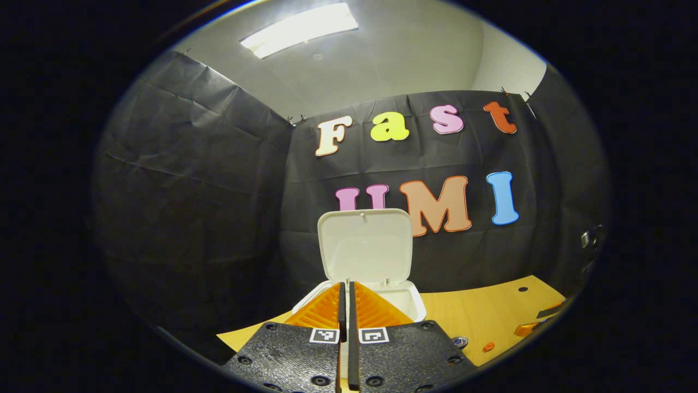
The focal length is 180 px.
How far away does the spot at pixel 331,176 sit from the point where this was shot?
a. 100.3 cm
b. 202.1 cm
a. 100.3 cm
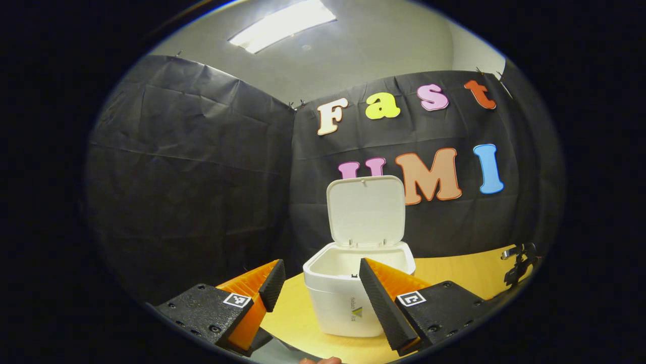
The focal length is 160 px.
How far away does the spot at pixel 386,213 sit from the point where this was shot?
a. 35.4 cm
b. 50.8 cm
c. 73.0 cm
a. 35.4 cm
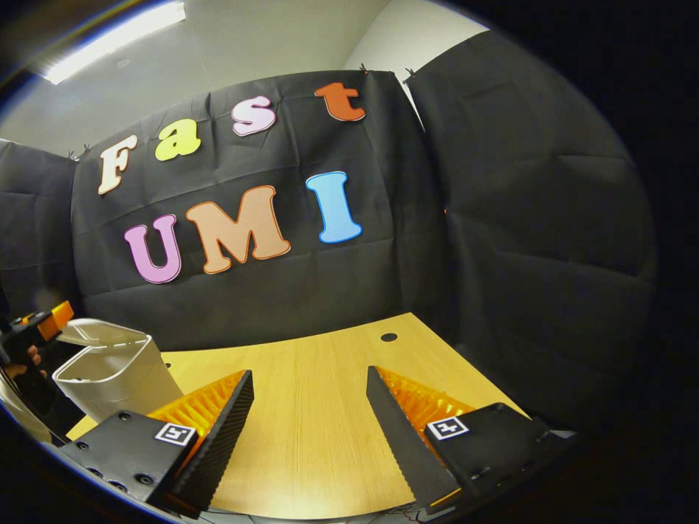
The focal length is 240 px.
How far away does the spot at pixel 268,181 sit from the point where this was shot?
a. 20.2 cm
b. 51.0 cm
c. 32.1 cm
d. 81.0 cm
d. 81.0 cm
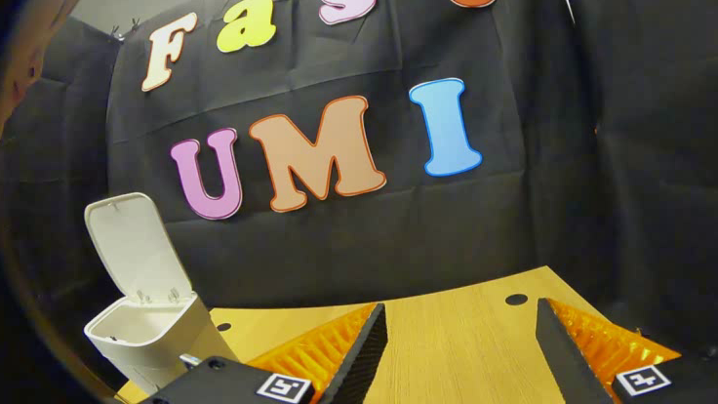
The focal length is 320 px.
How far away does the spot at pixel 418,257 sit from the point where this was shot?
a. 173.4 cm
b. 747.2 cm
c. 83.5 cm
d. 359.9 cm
c. 83.5 cm
